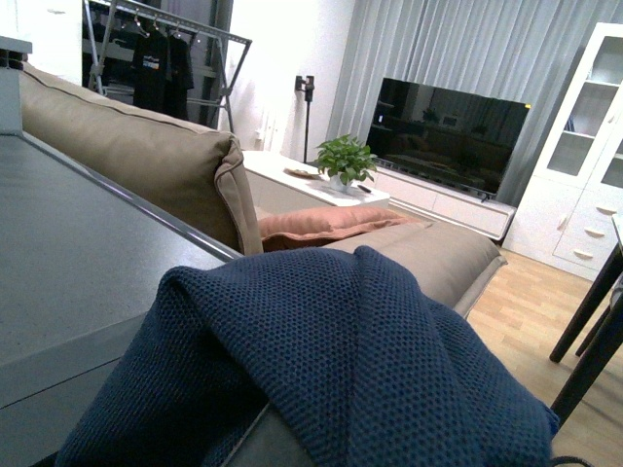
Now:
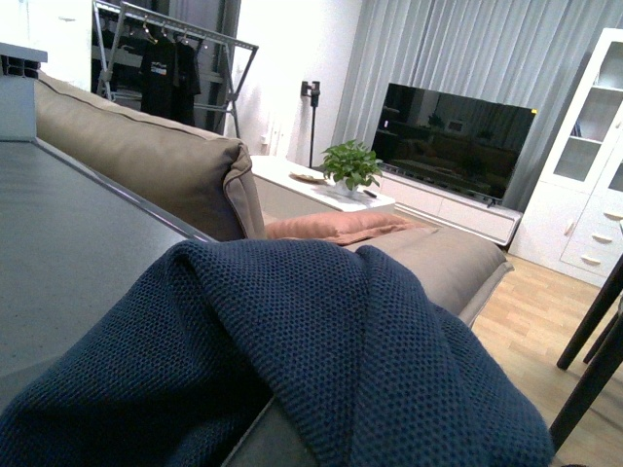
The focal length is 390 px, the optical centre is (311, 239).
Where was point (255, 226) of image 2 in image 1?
[248, 221]
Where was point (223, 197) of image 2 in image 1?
[214, 192]
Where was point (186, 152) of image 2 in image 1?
[176, 146]
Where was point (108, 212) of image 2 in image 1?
[94, 206]
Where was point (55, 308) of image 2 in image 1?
[35, 304]
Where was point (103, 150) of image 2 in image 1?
[92, 144]
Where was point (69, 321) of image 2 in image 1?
[49, 317]
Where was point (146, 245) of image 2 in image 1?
[133, 239]
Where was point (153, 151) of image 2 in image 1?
[143, 145]
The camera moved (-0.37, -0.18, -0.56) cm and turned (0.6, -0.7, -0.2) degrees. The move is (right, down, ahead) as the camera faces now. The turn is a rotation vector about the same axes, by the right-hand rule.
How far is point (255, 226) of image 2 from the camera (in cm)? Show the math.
In image 1: (248, 221)
Lens distortion: small
With the camera's turn undone = (248, 221) rotated by (-0.6, 0.7, 0.2) degrees = (253, 225)
Parallax in x = 253 - 255 = -2 px, too small to triangulate
Estimated depth ≈ 70.8 cm
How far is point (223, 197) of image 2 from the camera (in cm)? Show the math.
In image 1: (214, 192)
Lens distortion: small
With the camera's turn undone = (214, 192) rotated by (-0.6, 0.7, 0.2) degrees = (219, 196)
Parallax in x = 219 - 223 = -4 px, too small to triangulate
Estimated depth ≈ 64.4 cm
